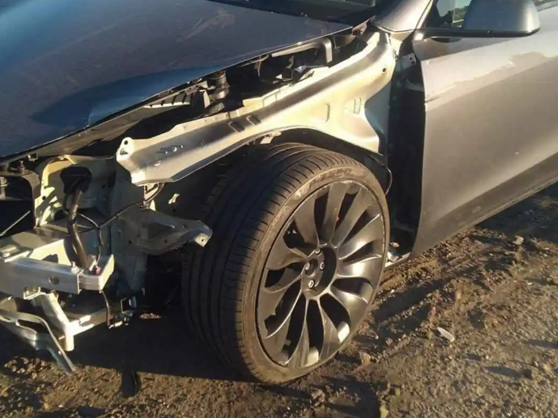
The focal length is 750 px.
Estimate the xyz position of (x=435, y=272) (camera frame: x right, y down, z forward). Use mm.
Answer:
(733, 294, 3560)

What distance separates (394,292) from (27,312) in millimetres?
1649

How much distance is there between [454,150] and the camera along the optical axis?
2945 mm

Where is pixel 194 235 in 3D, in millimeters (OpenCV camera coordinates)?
(-253, 79, 2260)

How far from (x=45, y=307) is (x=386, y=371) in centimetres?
128

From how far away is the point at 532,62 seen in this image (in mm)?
3162

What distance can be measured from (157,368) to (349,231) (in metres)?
0.87

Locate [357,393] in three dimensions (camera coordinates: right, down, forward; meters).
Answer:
(0.28, 0.65, 2.73)

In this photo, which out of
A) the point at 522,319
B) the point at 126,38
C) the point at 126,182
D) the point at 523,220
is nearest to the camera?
the point at 126,182

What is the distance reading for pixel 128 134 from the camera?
96.1 inches

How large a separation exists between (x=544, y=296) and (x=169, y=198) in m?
1.86

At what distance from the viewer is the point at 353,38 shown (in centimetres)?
273

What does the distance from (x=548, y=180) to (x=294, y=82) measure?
1.73 metres

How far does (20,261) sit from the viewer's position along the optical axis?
2.17 metres

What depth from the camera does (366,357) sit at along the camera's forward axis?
291 centimetres

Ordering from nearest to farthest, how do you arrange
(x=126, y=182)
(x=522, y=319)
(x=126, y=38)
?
1. (x=126, y=182)
2. (x=126, y=38)
3. (x=522, y=319)

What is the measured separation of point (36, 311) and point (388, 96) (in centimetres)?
145

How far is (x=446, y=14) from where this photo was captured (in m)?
2.90

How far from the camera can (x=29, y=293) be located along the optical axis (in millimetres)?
2220

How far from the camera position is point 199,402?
8.70 ft

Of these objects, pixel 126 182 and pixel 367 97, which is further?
pixel 367 97

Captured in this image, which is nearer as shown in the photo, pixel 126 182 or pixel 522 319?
pixel 126 182
